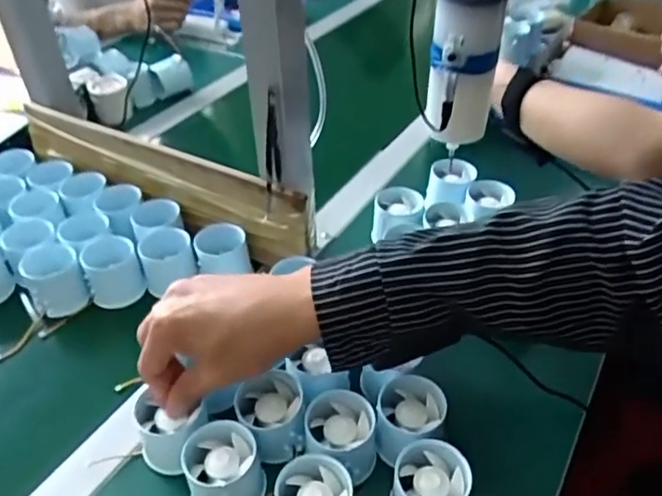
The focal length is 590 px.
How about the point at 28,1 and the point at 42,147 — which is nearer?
the point at 28,1

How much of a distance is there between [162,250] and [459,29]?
1.176ft

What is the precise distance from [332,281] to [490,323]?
112 mm

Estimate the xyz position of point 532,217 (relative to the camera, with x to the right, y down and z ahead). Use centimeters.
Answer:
(13.8, -2.1, 40.4)

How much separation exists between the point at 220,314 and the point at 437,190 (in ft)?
1.20

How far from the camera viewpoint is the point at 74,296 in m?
0.60

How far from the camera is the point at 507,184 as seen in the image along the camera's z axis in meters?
0.67

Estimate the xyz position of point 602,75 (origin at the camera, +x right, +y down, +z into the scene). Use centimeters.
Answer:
(44.9, -28.4, 97.4)

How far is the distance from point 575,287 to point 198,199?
0.40 meters

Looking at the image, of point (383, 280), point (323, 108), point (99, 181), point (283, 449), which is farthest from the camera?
point (99, 181)

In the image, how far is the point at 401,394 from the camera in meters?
0.46

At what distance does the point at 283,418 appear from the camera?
0.45m

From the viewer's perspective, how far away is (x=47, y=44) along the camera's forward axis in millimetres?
677

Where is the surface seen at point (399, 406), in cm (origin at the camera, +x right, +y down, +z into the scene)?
(5.3, 12.2, 45.7)

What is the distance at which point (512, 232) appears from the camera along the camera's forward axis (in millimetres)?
398

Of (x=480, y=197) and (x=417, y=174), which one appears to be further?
(x=417, y=174)

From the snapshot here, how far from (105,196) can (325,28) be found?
0.78 meters

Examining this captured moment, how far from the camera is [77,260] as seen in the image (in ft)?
1.95

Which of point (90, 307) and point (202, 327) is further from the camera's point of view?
point (90, 307)

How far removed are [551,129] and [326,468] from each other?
461 millimetres

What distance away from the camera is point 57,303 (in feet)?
1.95

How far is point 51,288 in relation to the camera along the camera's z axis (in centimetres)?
58.7

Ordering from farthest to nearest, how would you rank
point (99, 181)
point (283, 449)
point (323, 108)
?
point (99, 181) > point (323, 108) > point (283, 449)
